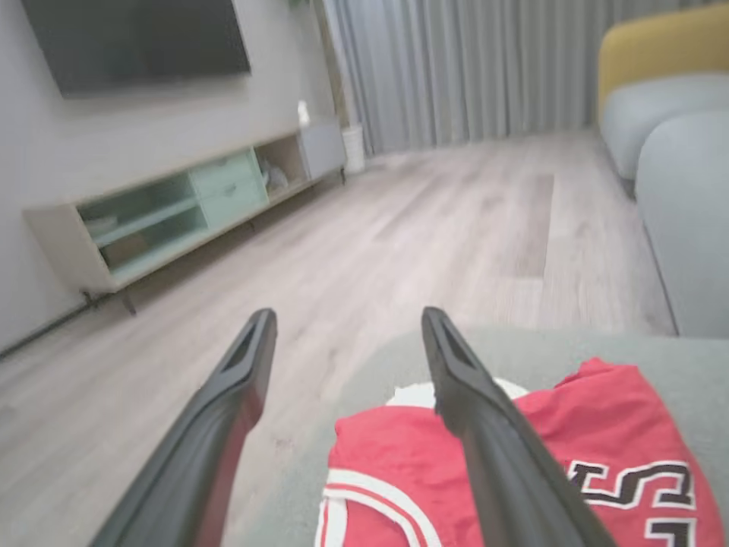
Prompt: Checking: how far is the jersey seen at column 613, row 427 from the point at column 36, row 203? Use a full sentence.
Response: The 3D distance between the jersey seen at column 613, row 427 and the point at column 36, row 203 comes to 2.00m.

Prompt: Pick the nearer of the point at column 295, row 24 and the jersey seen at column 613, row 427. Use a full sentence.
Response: Of the two, the point at column 295, row 24 and the jersey seen at column 613, row 427, the one nearest the camera is the jersey seen at column 613, row 427.

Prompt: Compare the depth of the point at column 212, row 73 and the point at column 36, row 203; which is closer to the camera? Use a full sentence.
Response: The point at column 212, row 73 and the point at column 36, row 203 differ in depth, and the closer of them is the point at column 36, row 203.

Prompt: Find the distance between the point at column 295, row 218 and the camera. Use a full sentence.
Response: The z-distance from the camera to the point at column 295, row 218 is 2.34m.

